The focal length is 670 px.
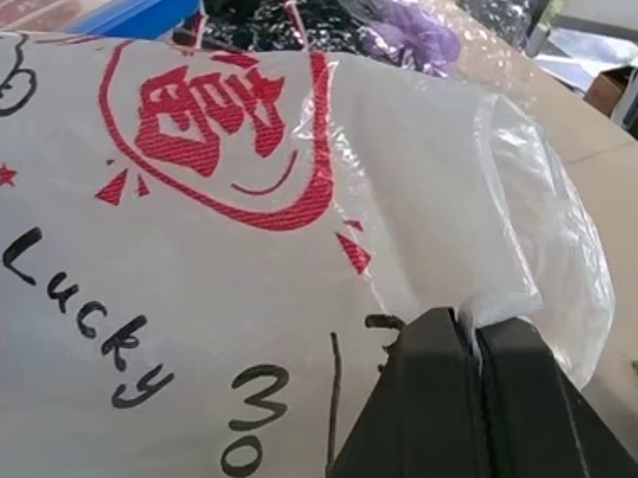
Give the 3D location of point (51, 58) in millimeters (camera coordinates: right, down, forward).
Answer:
(-53, -36, 142)

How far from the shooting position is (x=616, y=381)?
31.0 cm

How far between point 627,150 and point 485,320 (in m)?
0.548

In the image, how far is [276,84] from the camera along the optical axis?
0.137 m

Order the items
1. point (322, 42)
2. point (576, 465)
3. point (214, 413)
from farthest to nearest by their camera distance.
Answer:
point (322, 42)
point (214, 413)
point (576, 465)

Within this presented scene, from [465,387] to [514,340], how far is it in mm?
14

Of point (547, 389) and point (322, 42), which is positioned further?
point (322, 42)

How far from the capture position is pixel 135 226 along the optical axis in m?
0.123

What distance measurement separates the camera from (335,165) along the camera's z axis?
0.128m

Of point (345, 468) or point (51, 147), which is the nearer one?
point (345, 468)

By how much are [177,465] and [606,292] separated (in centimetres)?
8.0

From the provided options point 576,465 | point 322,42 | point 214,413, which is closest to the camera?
point 576,465

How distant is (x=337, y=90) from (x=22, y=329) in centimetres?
7.4

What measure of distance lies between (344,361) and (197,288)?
0.095ft

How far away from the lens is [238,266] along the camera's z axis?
0.118m

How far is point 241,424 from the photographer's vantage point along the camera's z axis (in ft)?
0.330

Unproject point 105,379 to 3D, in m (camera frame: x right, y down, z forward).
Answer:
(-0.034, 0.022, 0.108)

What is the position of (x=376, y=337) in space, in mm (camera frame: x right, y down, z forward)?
(9, 16, 106)

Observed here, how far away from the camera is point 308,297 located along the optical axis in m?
0.113

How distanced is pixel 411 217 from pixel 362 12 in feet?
1.131

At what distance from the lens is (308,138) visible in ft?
0.430

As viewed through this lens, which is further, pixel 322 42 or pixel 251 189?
pixel 322 42

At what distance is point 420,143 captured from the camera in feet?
0.420
